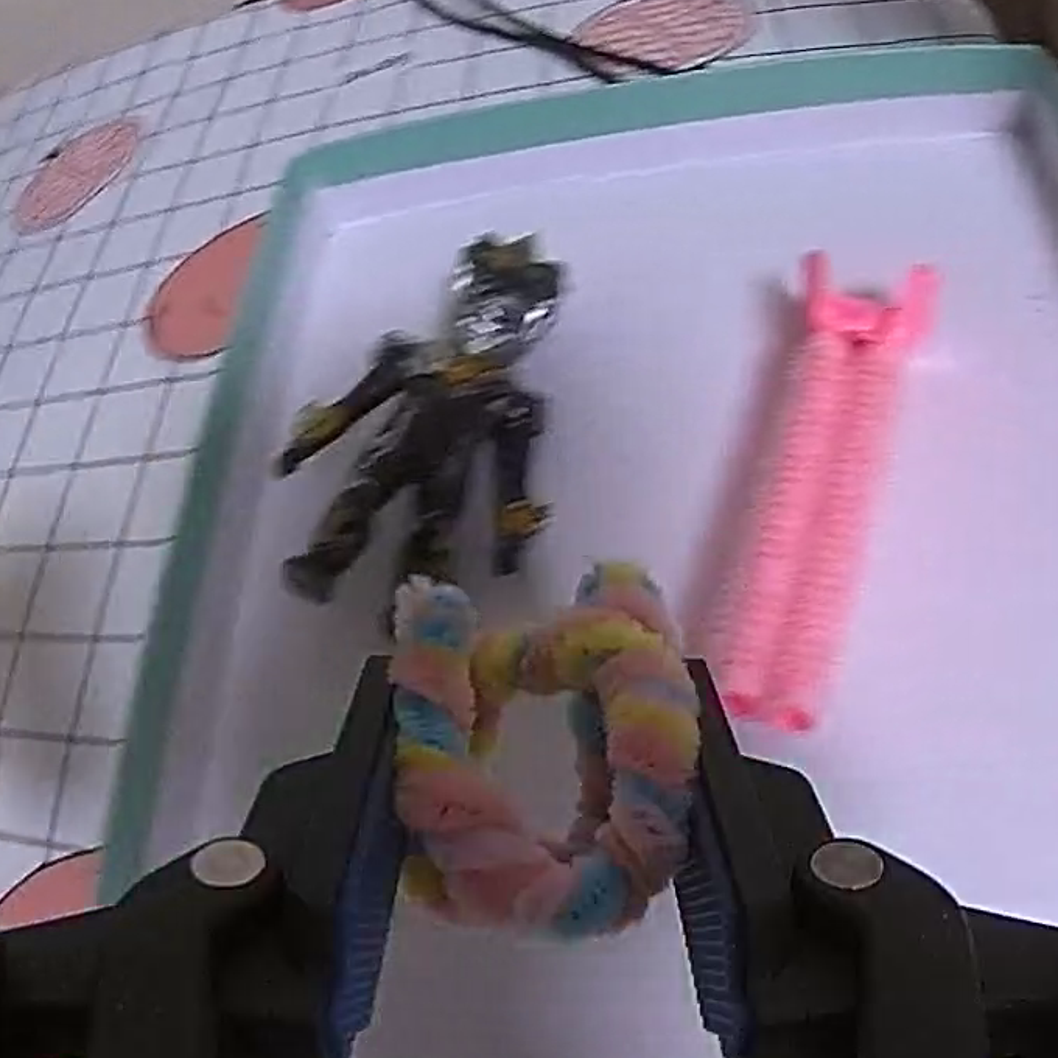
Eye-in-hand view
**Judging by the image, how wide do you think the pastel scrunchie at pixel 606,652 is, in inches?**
Measured across, the pastel scrunchie at pixel 606,652 comes to 1.3 inches.

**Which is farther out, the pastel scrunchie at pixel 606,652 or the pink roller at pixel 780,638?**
From the camera's viewpoint, the farther of the pastel scrunchie at pixel 606,652 and the pink roller at pixel 780,638 is the pink roller.

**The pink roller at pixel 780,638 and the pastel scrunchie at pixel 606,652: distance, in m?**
Measured in 3D, the distance from the pink roller at pixel 780,638 to the pastel scrunchie at pixel 606,652 is 0.068 metres.

